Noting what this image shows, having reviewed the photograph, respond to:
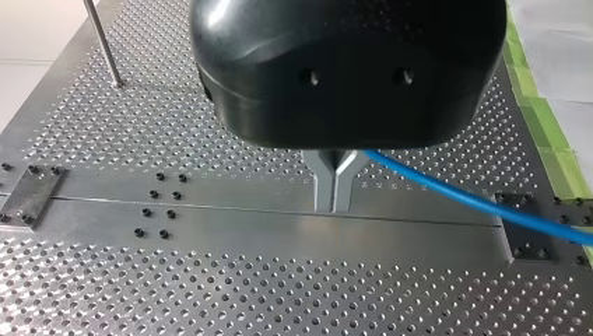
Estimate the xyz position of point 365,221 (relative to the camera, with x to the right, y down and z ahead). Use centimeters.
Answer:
(8.1, 5.1, 53.7)

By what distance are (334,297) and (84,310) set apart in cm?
26.8

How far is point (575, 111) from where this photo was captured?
68.5 centimetres

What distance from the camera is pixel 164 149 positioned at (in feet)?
2.00

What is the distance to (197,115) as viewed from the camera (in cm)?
66.0

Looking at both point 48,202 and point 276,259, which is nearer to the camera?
point 276,259

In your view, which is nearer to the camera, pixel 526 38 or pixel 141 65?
pixel 141 65

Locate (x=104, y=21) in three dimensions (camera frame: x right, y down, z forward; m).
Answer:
(-0.384, -0.310, 0.830)

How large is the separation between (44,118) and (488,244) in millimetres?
655

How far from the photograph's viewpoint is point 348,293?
0.47 metres

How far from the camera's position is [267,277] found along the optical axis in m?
0.48

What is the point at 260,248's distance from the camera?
0.51 m

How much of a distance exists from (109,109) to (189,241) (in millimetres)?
289

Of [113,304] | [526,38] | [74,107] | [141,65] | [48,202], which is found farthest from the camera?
[526,38]

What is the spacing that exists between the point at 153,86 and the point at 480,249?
1.815 ft

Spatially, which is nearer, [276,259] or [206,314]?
[206,314]

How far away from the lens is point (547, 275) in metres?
0.49

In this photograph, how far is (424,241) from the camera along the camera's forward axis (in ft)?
1.71

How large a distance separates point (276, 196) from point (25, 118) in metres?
0.41

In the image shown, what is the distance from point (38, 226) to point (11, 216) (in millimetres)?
36

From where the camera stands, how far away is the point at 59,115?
2.144ft

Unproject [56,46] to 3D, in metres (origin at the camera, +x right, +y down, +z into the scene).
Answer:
(-1.025, -0.563, 1.785)

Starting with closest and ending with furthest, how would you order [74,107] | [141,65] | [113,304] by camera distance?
[113,304] < [74,107] < [141,65]
